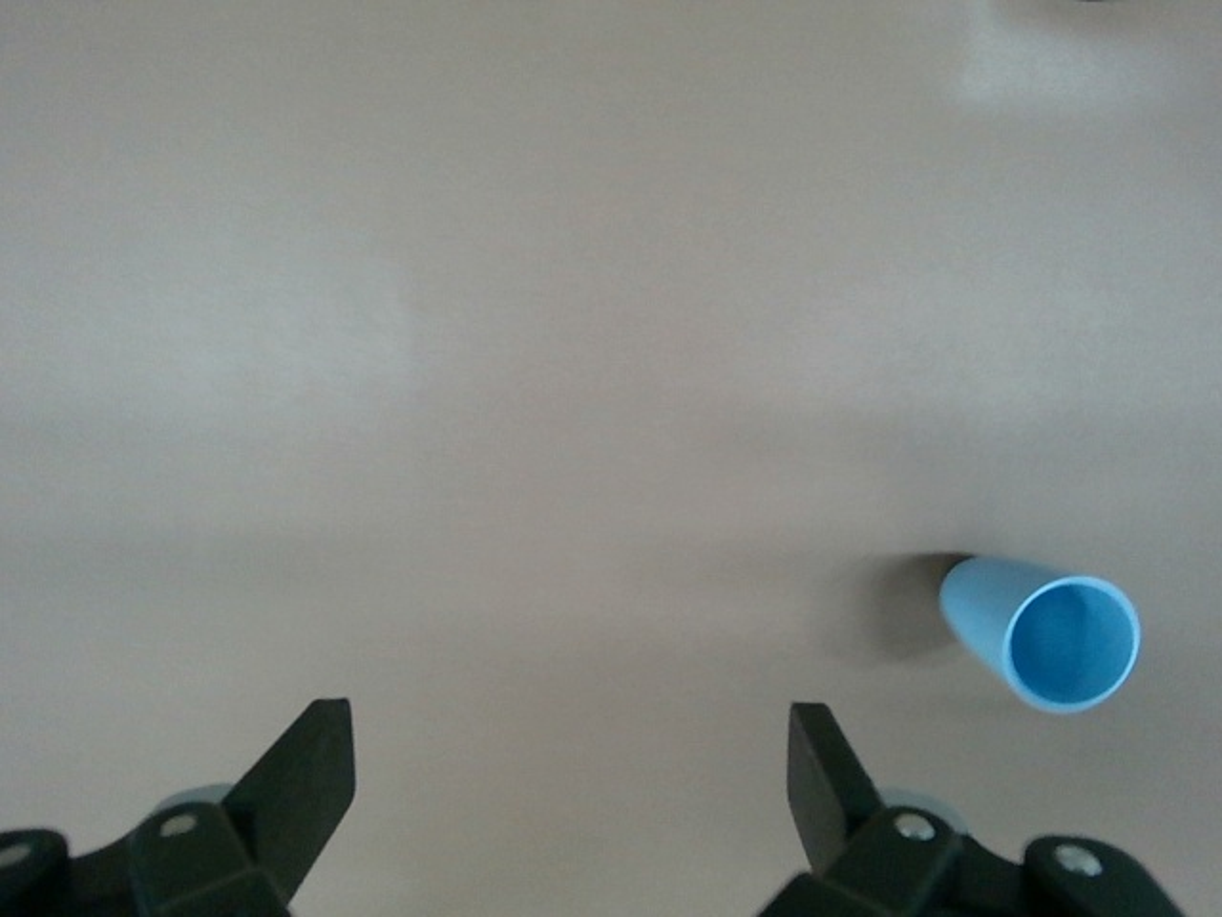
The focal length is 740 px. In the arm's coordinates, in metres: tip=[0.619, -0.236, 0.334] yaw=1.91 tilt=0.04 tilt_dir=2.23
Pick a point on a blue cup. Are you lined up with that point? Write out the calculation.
Blue cup: pixel (1058, 635)
Spot straight below the gripper: (582, 523)
Gap right in the image ≈ 0.304 m
Gap up in the image ≈ -0.074 m
Image right, in the arm's axes = (cos(yaw), sin(yaw)) = (cos(1.91), sin(1.91)) = (-0.333, 0.943)
Image up, in the arm's axes = (-sin(yaw), cos(yaw)) = (-0.943, -0.333)
Move = gap right · image right + gap up · image up = 0.304 · (-0.333, 0.943) + (-0.074) · (-0.943, -0.333) = (-0.031, 0.311) m
Goal = tip + move = (0.619, -0.236) + (-0.031, 0.311) = (0.588, 0.075) m
Distance to move = √((-0.031)² + 0.311²) = 0.313 m
Lined up (within 0.02 m)? 0.313 ≥ 0.02, so no
